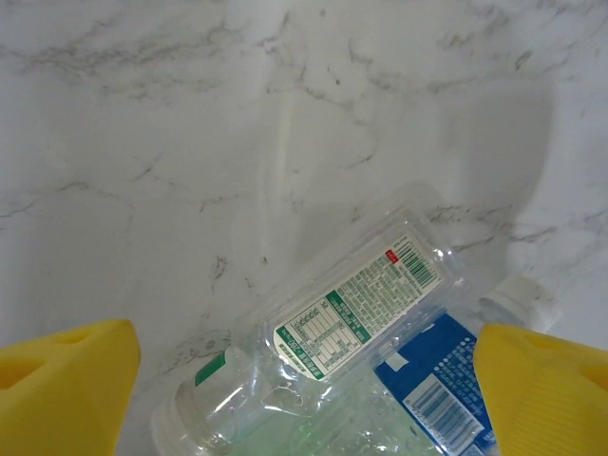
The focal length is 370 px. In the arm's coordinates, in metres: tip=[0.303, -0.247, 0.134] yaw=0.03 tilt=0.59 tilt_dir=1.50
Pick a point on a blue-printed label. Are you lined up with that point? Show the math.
Blue-printed label: at (429, 375)
Going straight down, the gripper lands at: (297, 306)
Error right in the image ≈ 0.058 m
Error up in the image ≈ -0.030 m
Image right, in the arm's axes = (cos(yaw), sin(yaw)) = (cos(0.03), sin(0.03)) = (1.000, 0.030)
Image up, in the arm's axes = (-sin(yaw), cos(yaw)) = (-0.030, 1.000)
Move = error right × image right + error up × image up = 0.058 × (1.000, 0.030) + (-0.030) × (-0.030, 1.000) = (0.059, -0.028) m
Target = tip + move = (0.303, -0.247) + (0.059, -0.028) = (0.362, -0.275) m
Length of the move = √(0.059² + (-0.028)²) = 0.065 m
Lined up (within 0.02 m)? 0.065 ≥ 0.02, so no
